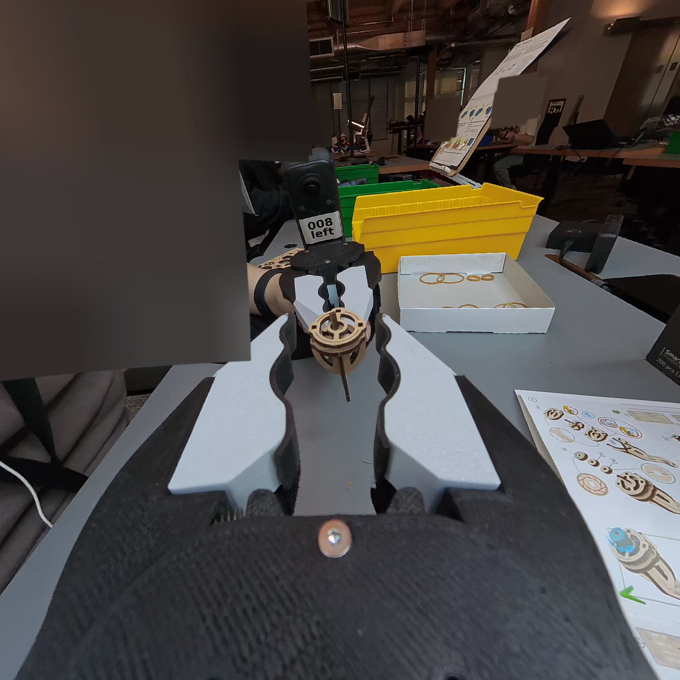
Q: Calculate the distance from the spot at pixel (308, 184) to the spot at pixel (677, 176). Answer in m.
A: approx 2.39 metres
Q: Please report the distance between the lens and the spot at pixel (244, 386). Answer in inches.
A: 4 inches or so.
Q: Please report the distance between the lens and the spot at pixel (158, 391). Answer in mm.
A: It's about 314 millimetres away.
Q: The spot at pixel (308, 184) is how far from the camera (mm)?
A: Somewhere near 240 millimetres.
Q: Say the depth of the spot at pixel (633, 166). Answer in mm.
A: About 1766 millimetres.
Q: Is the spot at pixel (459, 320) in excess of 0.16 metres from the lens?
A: Yes.
